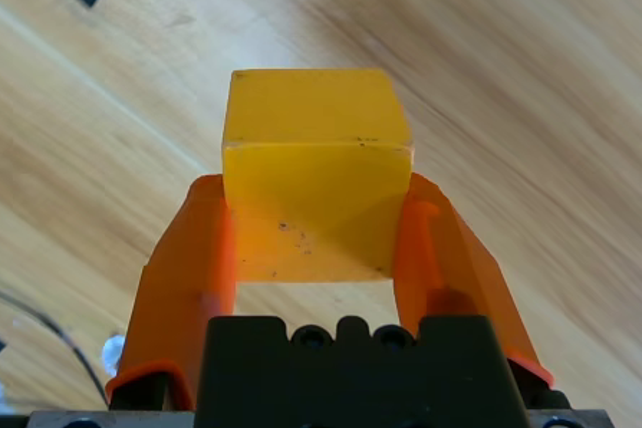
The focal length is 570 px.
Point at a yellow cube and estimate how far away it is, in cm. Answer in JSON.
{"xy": [315, 144], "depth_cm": 12.0}
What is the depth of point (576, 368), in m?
0.306
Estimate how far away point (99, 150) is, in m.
0.281
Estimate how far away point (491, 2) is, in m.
0.236
